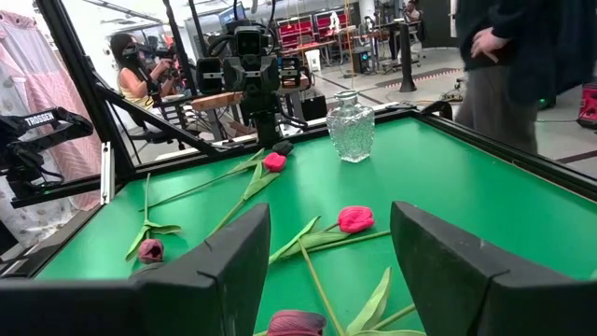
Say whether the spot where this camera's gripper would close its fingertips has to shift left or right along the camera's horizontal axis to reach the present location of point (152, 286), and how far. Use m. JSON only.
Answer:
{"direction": "left", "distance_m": 0.030}

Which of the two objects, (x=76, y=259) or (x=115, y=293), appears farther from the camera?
(x=76, y=259)

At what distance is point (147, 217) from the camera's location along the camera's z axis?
0.544 metres

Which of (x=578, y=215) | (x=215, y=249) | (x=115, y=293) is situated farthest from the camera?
(x=578, y=215)

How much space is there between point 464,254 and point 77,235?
2.108 feet

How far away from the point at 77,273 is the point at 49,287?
50.0 centimetres

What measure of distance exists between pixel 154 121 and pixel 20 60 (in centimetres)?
286.5

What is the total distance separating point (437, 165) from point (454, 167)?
2.8cm

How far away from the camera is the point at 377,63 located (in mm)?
5196

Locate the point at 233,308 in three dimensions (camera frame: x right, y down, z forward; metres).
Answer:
(-0.015, 0.034, 0.073)

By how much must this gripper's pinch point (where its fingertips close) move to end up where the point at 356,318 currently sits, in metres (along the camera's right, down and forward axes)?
(0.041, 0.112, 0.152)

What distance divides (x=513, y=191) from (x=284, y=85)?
0.405 m

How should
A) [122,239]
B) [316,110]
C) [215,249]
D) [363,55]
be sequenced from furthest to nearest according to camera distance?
1. [363,55]
2. [316,110]
3. [122,239]
4. [215,249]

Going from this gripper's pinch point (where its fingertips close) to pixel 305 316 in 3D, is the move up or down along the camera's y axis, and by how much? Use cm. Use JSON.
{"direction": "down", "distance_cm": 10.0}

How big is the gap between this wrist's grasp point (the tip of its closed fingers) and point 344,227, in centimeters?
27.8

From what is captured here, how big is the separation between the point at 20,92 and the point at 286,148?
2.926 metres

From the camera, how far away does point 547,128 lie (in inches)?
106.32

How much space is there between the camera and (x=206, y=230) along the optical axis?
0.466 meters

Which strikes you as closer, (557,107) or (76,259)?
(76,259)

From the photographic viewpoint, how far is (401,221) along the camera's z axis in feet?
0.315

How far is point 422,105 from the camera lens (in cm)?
75.6

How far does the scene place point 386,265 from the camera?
321 mm

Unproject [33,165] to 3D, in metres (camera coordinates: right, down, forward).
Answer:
(-0.667, -0.005, 0.759)

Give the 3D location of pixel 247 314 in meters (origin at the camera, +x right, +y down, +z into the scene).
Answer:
(-0.014, 0.042, 0.087)

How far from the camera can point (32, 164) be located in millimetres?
755

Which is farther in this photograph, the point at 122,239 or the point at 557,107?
the point at 557,107

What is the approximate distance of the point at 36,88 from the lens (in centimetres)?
262.2
